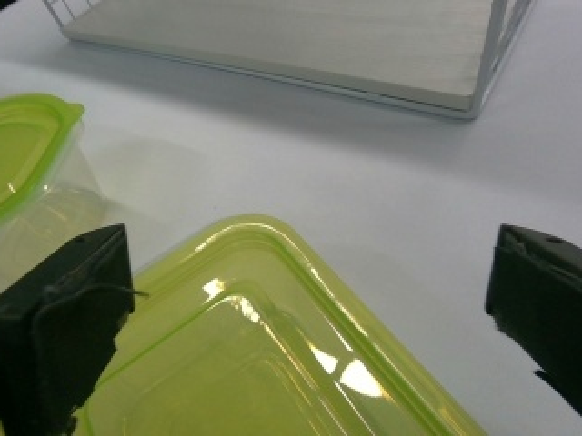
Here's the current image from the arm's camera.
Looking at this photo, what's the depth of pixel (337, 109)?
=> roughly 0.248 m
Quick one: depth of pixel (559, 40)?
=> roughly 0.247 m
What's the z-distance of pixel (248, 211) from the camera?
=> roughly 0.214 m
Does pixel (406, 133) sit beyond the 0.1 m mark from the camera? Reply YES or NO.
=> YES
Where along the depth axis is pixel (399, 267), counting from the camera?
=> roughly 0.178 m
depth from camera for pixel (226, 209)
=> roughly 0.217 m
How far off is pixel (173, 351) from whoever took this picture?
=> roughly 0.173 m
